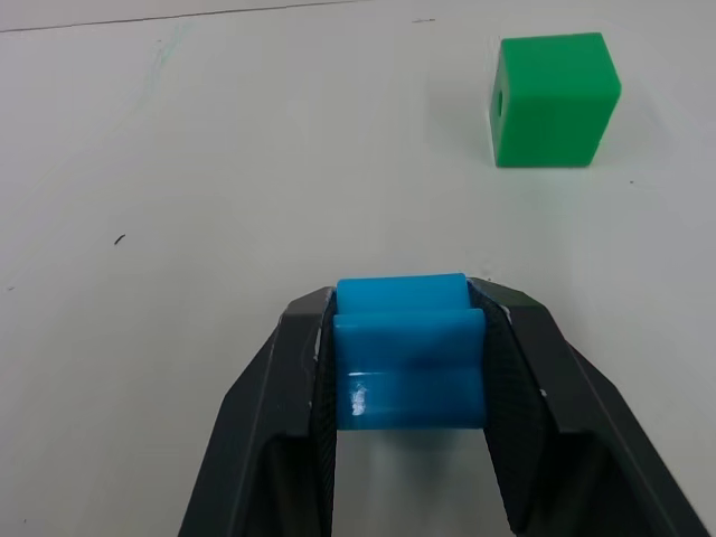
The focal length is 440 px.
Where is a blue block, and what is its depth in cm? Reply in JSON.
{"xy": [411, 352], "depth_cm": 7.9}
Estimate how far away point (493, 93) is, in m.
0.143
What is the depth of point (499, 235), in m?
0.125
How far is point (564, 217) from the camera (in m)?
0.126
